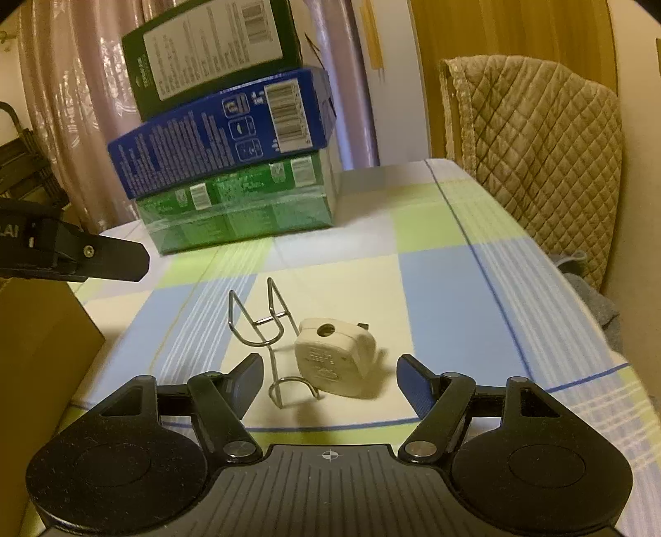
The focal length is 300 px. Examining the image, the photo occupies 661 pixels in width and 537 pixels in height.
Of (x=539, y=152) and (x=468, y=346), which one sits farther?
(x=539, y=152)

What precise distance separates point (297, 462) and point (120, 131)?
170.9cm

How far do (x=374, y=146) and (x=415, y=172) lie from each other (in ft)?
2.956

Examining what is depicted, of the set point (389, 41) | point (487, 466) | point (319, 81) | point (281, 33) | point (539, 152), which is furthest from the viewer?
point (389, 41)

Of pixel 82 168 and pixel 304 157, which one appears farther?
pixel 82 168

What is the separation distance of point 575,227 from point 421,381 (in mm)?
610

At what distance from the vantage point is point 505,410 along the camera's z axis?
0.216ft

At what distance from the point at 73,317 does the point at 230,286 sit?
18.0 centimetres

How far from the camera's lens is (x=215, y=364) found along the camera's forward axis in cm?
23.1

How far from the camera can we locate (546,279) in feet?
0.744

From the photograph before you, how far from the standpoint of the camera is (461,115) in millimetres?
396

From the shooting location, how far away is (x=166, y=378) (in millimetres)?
226

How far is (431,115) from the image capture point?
458mm

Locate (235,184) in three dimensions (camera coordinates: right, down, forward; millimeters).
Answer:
(-107, -115, 332)

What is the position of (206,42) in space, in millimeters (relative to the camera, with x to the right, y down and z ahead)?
(-127, -252, 229)

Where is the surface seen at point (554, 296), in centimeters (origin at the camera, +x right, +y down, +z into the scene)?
(19.0, 1.0, 21.0)

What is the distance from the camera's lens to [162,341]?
0.864ft

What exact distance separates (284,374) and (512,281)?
0.663 feet

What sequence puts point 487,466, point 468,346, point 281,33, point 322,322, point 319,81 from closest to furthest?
point 487,466, point 322,322, point 468,346, point 281,33, point 319,81

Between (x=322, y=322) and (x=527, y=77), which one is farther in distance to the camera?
(x=527, y=77)

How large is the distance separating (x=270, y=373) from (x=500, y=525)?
19.7 cm

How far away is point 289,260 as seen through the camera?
1.075 feet

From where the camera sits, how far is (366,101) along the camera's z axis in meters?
1.139
